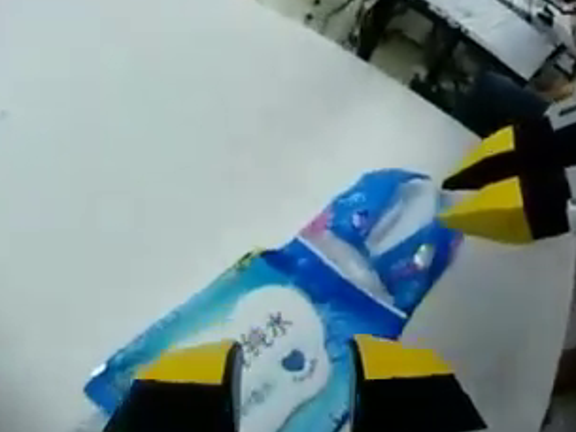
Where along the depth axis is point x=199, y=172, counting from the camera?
34.4cm.

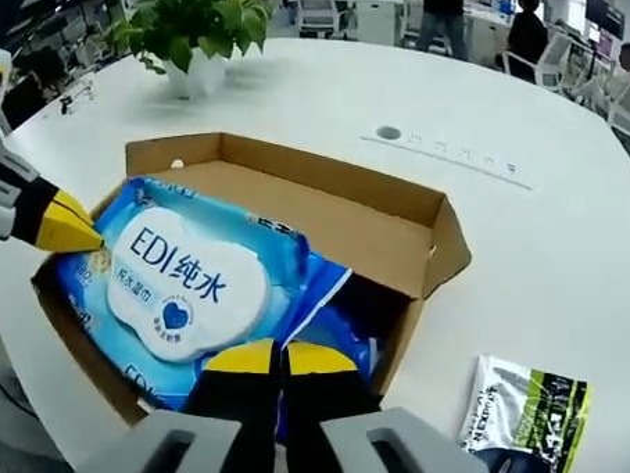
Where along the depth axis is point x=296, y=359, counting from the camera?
9.5cm.

